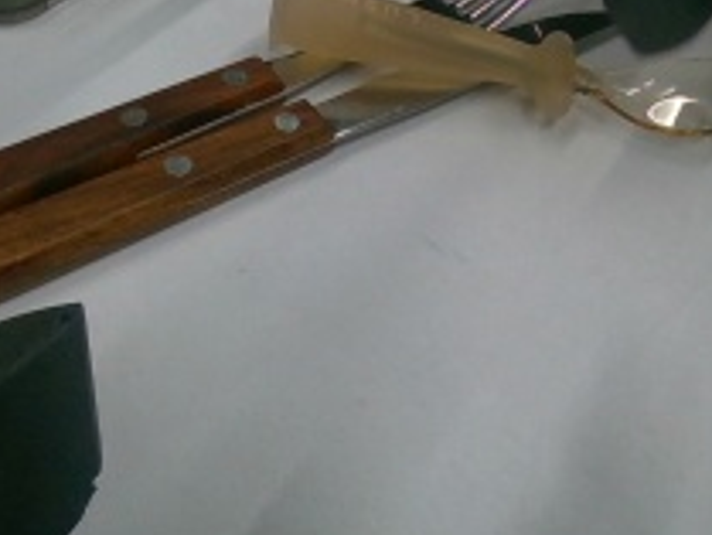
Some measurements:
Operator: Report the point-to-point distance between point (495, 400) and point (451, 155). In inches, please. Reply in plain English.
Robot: As the crow flies, point (495, 400) to point (451, 155) is 2.7 inches.
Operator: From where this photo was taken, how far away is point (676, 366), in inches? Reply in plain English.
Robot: The photo places point (676, 366) at a depth of 5.9 inches.
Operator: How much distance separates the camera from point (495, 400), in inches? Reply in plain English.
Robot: The estimated depth of point (495, 400) from the camera is 5.6 inches.
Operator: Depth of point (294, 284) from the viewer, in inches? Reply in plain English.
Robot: Looking through the camera, point (294, 284) is about 6.2 inches away.
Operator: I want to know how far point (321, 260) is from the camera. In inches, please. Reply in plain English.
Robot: Looking through the camera, point (321, 260) is about 6.3 inches away.
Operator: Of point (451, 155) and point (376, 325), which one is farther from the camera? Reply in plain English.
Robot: Between point (376, 325) and point (451, 155), the one lying at greater depth is point (451, 155).
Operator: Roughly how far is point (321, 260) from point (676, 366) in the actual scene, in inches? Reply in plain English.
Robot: From point (321, 260) to point (676, 366) it is 3.0 inches.
